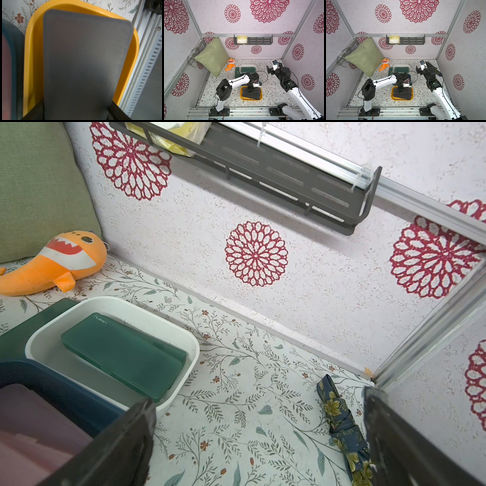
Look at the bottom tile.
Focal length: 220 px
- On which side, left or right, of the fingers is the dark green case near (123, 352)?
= left
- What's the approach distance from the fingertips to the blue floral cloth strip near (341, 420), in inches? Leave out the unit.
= 9
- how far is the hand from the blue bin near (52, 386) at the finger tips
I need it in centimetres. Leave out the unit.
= 40
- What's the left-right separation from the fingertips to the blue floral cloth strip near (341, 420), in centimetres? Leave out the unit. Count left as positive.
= -16
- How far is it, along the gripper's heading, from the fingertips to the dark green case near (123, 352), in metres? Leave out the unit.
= 0.23
